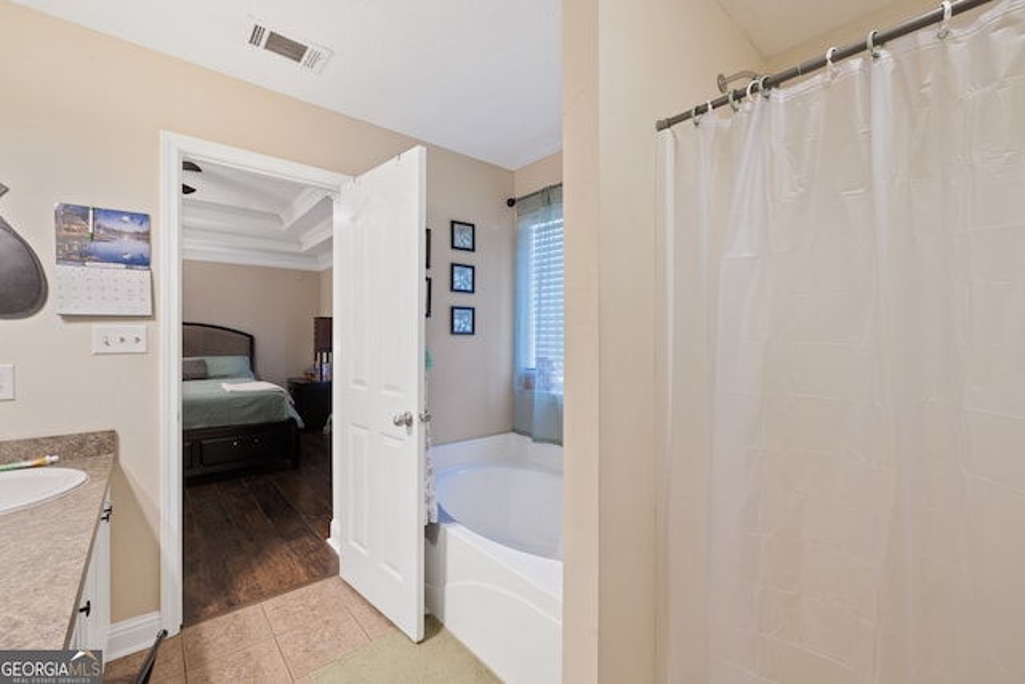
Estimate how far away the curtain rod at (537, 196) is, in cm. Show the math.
Edge pixels: (508, 207), (562, 190)
Real size ≈ 40.2 cm
Size in pixels = √((562 - 508)² + (207 - 190)²) = 57 px
Focal length ≈ 420 px
Depth = focal length · real size / size in pixels = 420 · 40.2 / 57 = 296.2 cm
